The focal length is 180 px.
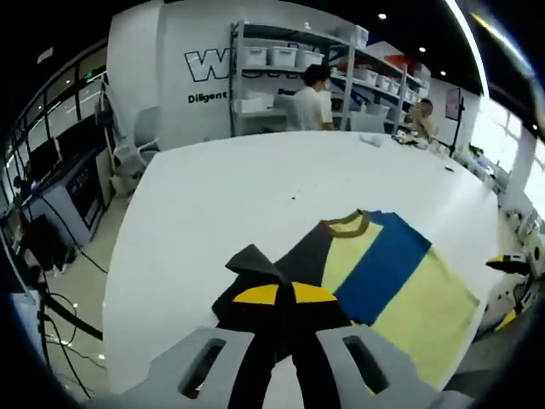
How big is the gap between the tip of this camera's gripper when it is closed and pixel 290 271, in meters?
0.18

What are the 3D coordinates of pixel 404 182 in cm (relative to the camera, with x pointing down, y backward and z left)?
(-8.6, -58.0, -50.0)

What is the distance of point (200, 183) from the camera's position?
1.696ft

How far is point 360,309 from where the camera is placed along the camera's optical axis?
22.9cm

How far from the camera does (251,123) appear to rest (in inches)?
90.22

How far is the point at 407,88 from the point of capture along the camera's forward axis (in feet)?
7.75

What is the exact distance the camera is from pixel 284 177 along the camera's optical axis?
55.4 centimetres

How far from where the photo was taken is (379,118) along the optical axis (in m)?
1.26

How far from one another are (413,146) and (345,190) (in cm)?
120.5

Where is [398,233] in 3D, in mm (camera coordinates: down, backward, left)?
(69, -363, -297)

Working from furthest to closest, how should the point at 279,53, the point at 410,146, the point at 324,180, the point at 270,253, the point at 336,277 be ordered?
the point at 279,53 → the point at 410,146 → the point at 324,180 → the point at 270,253 → the point at 336,277

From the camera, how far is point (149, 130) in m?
1.41

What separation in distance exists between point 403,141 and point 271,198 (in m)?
1.22

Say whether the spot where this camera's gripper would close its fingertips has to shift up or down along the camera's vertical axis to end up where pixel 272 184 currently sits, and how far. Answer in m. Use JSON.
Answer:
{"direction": "up", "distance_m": 0.109}

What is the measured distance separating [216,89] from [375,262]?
8.311 feet

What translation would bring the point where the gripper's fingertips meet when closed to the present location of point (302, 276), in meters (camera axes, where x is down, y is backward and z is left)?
(0.070, -0.161, -0.046)

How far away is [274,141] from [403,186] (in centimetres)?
60.8

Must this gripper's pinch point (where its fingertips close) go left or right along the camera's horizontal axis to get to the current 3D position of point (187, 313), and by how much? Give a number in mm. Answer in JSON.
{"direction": "left", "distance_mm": 137}

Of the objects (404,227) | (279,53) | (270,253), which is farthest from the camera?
(279,53)

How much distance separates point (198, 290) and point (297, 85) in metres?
2.91

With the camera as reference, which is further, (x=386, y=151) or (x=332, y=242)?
(x=386, y=151)

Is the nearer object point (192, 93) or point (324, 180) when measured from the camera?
point (324, 180)

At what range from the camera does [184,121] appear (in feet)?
6.56

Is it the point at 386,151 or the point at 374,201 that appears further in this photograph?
the point at 386,151

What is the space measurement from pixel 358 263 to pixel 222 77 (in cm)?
255.3

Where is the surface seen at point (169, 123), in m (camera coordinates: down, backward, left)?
(-1.080, -1.907, 1.428)

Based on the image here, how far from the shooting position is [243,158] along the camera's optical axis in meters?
0.66
